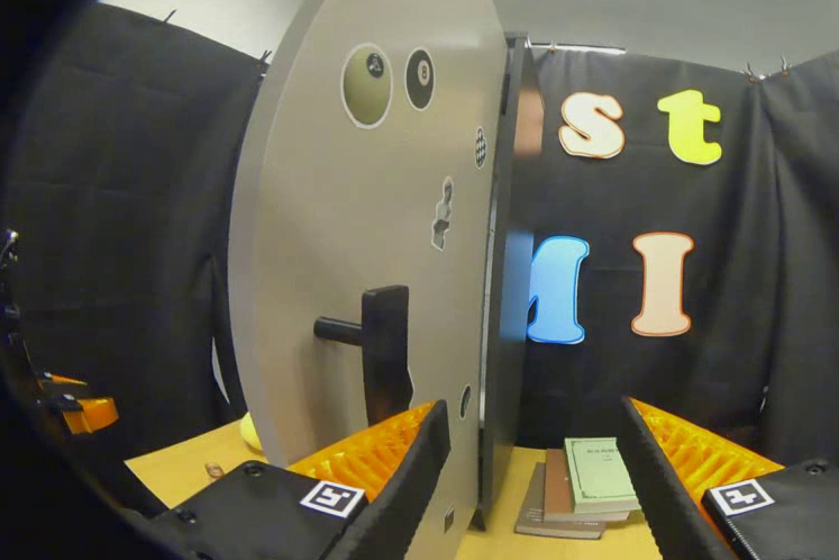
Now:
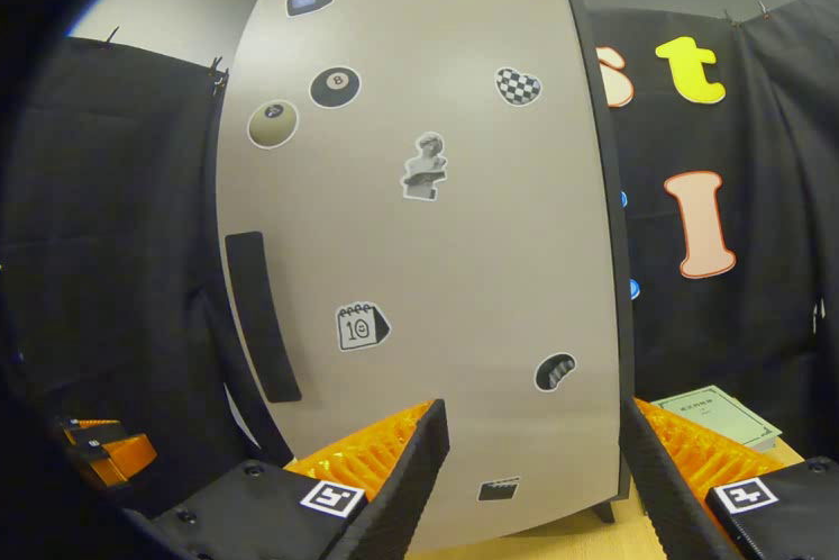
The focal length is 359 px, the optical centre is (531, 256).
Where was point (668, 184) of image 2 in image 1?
[637, 242]
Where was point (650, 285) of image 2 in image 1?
[597, 334]
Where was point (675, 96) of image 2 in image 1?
[667, 153]
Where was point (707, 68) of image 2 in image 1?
[708, 125]
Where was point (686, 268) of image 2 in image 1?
[638, 324]
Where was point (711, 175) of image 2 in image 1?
[684, 239]
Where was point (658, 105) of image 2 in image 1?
[647, 160]
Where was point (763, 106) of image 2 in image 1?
[760, 171]
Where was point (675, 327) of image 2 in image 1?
[615, 379]
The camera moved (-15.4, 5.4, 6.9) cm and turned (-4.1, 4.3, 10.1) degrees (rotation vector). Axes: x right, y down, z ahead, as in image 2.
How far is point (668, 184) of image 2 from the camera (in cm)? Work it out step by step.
In image 1: (637, 242)
Lens distortion: too large to triangulate
Estimated depth ≈ 83.1 cm
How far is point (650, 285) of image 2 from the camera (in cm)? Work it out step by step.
In image 1: (597, 334)
Lens distortion: too large to triangulate
Estimated depth ≈ 82.2 cm
